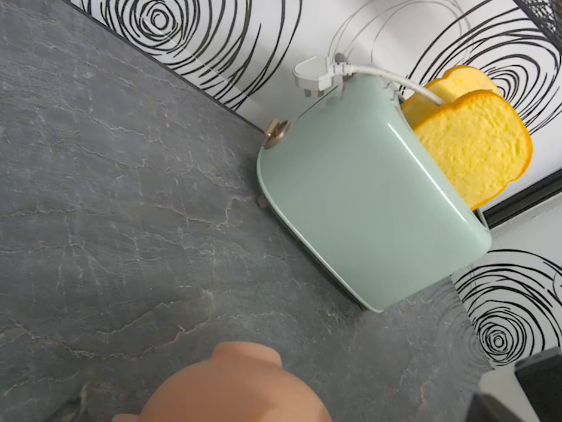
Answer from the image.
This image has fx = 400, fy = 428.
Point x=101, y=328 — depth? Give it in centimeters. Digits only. 23.9
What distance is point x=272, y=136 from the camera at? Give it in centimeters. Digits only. 43.0
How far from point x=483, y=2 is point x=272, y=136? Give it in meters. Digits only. 0.324
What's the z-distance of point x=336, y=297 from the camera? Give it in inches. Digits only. 18.2
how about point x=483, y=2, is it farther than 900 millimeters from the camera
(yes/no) no
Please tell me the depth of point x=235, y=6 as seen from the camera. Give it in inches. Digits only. 17.3
